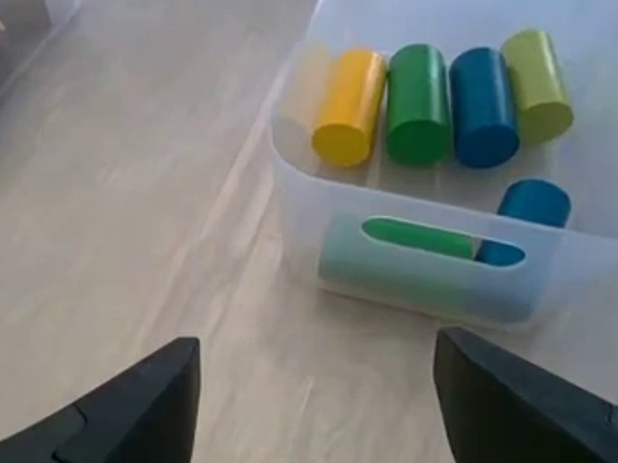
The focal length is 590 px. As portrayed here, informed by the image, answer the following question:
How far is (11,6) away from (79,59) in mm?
48

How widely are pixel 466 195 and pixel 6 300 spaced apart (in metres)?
0.228

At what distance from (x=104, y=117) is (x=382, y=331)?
19.6cm

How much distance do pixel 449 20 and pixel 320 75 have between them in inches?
3.03

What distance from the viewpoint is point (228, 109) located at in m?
0.337

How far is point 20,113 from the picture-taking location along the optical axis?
32.6 cm

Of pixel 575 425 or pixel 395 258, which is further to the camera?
pixel 395 258

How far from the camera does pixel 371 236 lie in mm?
233

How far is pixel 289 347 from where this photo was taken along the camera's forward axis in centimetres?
25.2

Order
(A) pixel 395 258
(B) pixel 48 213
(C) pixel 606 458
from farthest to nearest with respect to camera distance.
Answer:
(B) pixel 48 213
(A) pixel 395 258
(C) pixel 606 458

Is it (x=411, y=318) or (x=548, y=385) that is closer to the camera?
(x=548, y=385)

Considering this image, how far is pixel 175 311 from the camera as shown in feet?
0.846

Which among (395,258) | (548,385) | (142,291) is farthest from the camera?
(142,291)

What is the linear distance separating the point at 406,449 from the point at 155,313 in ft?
0.393

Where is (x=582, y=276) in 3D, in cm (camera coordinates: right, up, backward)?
(9.5, -1.6, -21.7)

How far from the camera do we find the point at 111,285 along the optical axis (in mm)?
263

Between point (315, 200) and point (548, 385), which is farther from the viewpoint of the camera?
point (315, 200)

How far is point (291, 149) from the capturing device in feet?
1.052

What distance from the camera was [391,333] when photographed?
26.0 centimetres

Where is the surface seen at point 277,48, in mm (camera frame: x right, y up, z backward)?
(-21, 114, -372)

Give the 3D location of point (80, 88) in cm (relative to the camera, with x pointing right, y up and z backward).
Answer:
(-13.6, 8.6, -34.1)

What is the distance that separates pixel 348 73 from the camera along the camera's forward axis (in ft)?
1.020

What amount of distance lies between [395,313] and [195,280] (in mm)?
92
